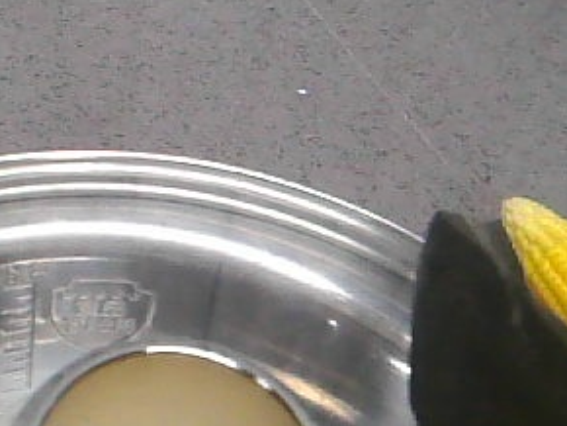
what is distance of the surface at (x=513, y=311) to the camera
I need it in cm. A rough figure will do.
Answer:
It's roughly 10 centimeters from the lens.
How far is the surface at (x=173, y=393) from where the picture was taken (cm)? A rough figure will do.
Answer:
Its depth is about 13 centimeters.
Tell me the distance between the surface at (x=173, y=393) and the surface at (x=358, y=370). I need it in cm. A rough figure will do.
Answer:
12 centimeters or so.
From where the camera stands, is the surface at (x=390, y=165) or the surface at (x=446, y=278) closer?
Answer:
The surface at (x=446, y=278) is closer to the camera.
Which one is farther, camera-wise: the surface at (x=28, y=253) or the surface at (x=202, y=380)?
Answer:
The surface at (x=28, y=253) is further away.
